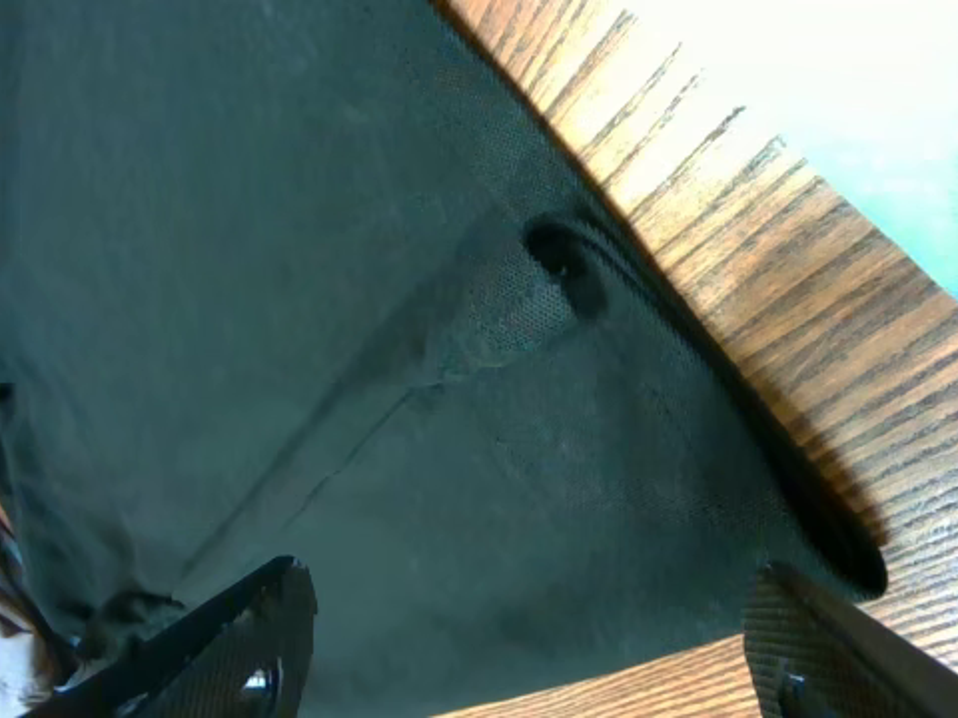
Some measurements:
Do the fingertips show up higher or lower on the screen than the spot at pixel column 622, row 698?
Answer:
In the image, the fingertips appear higher than the spot at pixel column 622, row 698.
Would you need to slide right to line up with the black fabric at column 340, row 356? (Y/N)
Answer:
N
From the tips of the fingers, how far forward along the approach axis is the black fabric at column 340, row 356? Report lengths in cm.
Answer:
That'd be 11.8cm.
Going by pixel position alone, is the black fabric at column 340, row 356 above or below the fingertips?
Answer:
In the image, the black fabric at column 340, row 356 is above the fingertips.
